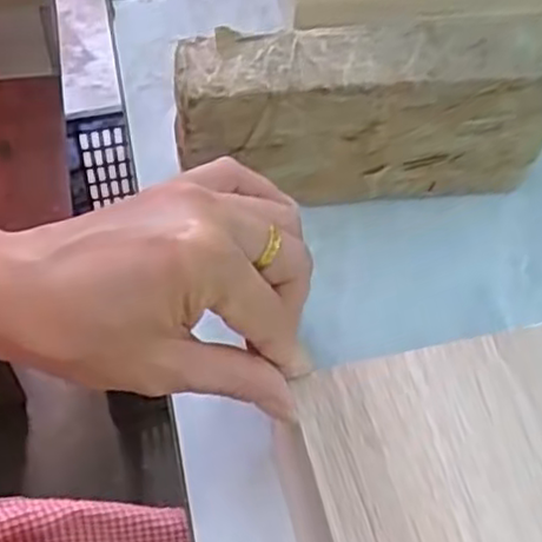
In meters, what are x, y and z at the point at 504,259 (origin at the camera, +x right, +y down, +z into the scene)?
(0.138, -0.006, 0.462)

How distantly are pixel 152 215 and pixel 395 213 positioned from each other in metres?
0.23

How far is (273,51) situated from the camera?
0.40 m

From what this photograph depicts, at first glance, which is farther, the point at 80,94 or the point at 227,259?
the point at 80,94

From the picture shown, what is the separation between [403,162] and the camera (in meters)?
0.45

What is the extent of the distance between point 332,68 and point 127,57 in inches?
7.72

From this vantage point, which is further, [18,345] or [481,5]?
[481,5]

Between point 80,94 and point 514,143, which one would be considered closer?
point 514,143

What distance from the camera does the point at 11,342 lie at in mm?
271

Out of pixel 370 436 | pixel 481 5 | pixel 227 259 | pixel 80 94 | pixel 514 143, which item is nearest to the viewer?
pixel 227 259

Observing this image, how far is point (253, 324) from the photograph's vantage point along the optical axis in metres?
0.28

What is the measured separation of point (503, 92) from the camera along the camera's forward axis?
0.41 m

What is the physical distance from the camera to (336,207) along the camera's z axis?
47.5 centimetres

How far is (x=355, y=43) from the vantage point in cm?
40.4

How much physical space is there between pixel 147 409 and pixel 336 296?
2.298 feet

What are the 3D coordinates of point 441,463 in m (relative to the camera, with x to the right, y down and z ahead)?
(0.066, 0.075, 0.301)

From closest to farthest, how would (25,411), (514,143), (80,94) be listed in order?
(514,143), (25,411), (80,94)

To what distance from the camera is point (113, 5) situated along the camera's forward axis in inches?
22.03

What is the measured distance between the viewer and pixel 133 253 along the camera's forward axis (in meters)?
0.27

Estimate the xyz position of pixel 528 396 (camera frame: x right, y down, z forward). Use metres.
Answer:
(0.104, 0.051, 0.316)

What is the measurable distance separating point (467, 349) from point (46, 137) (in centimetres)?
61.7

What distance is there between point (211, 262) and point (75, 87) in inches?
52.15

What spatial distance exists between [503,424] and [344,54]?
0.659 feet
